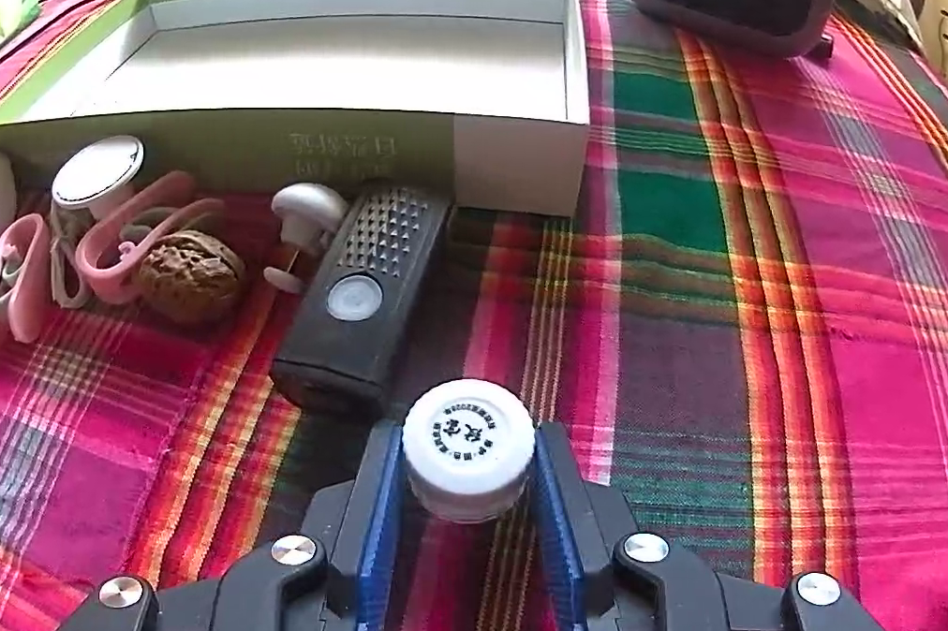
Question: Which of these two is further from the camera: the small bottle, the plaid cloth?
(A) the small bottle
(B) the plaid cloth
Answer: B

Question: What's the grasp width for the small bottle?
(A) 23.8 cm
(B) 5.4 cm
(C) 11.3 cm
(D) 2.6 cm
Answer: D

